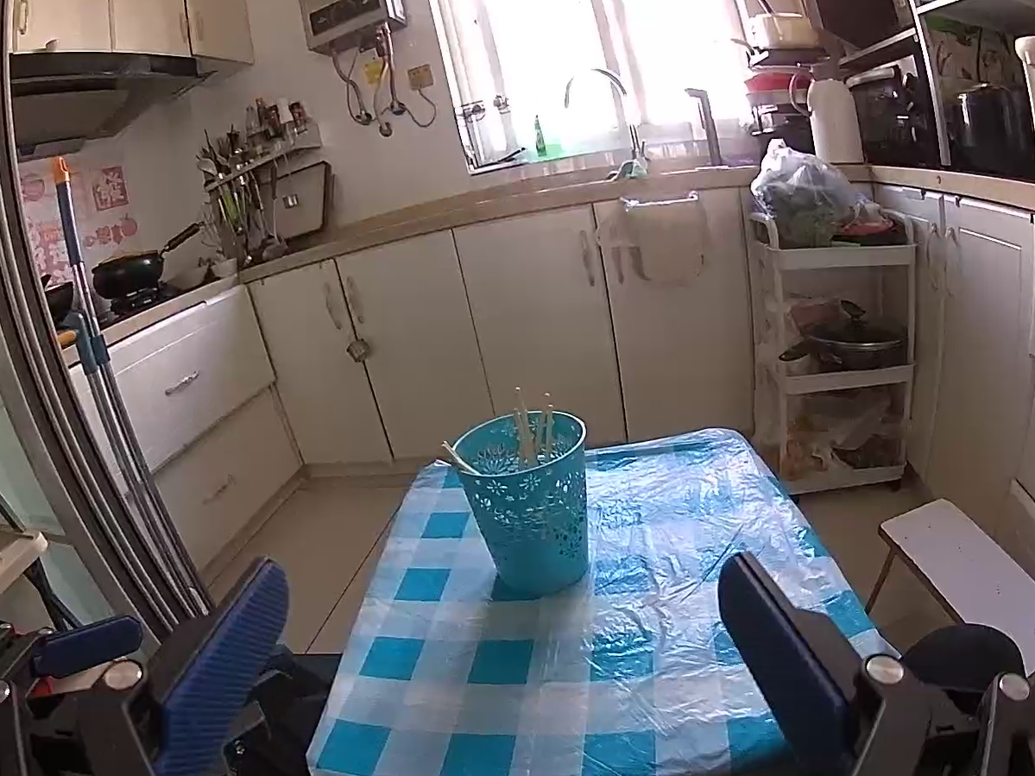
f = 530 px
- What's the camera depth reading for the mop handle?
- 564 mm.
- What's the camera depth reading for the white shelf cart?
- 1004 mm.
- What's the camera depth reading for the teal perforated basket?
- 477 mm.
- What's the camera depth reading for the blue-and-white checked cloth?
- 432 mm.
